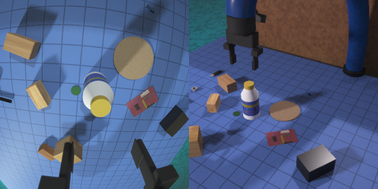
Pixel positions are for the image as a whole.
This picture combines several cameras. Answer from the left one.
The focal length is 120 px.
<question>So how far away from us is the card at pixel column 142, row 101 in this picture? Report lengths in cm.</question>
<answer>The card at pixel column 142, row 101 appears at a camera distance of 31.4 cm.</answer>
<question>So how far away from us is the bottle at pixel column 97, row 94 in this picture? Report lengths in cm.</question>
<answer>The bottle at pixel column 97, row 94 appears at a camera distance of 18.6 cm.</answer>
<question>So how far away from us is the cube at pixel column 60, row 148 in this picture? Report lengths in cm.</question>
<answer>The cube at pixel column 60, row 148 appears at a camera distance of 31.4 cm.</answer>
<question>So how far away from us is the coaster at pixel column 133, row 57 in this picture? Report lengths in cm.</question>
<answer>The coaster at pixel column 133, row 57 appears at a camera distance of 26.4 cm.</answer>
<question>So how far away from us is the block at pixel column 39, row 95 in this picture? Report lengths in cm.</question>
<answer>The block at pixel column 39, row 95 appears at a camera distance of 25.0 cm.</answer>
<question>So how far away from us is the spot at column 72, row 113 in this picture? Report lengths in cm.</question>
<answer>The spot at column 72, row 113 appears at a camera distance of 31.4 cm.</answer>
